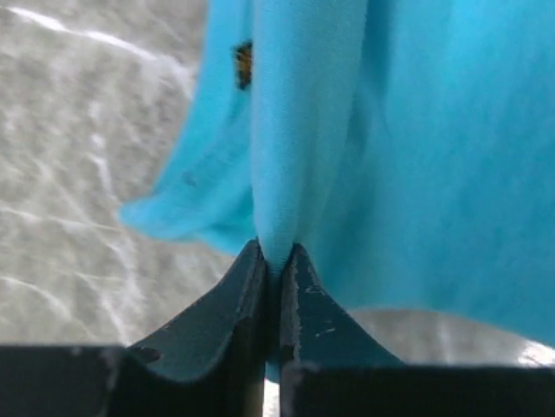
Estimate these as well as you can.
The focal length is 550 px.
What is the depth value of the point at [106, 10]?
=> 25.8 cm
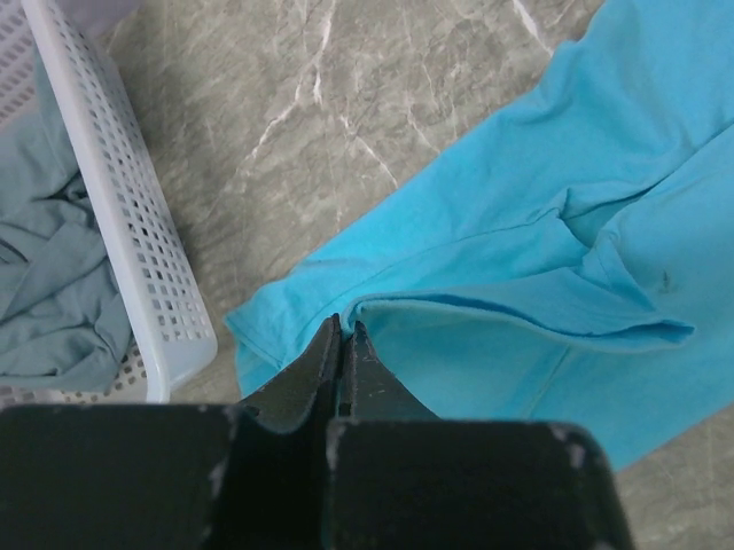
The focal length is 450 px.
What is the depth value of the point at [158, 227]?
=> 31.9 cm
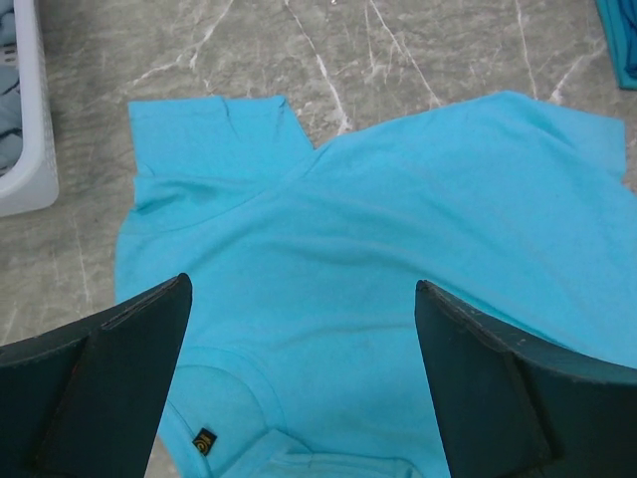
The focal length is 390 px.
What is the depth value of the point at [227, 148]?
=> 40.2 cm
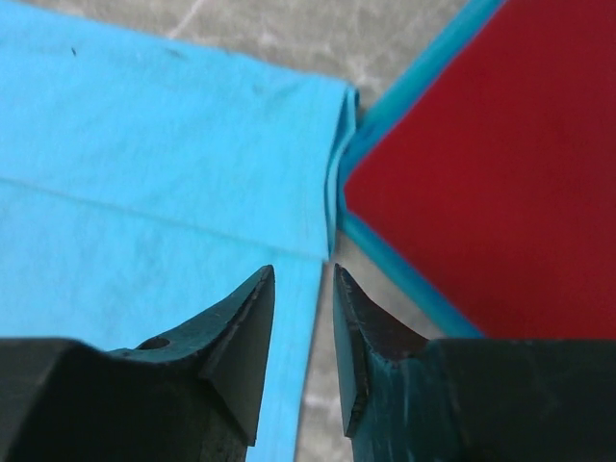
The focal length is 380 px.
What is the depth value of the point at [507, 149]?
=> 16.0 cm
